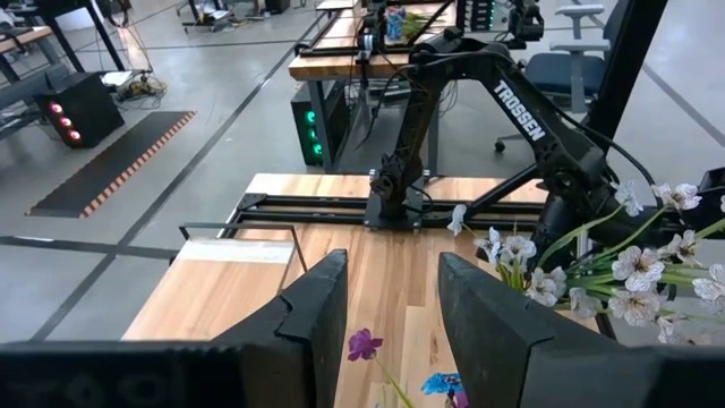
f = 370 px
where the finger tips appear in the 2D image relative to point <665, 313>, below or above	above
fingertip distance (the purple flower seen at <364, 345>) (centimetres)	26.9
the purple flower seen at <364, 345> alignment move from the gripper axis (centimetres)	1.2 left / 19.0 down
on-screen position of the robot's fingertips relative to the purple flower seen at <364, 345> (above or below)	above
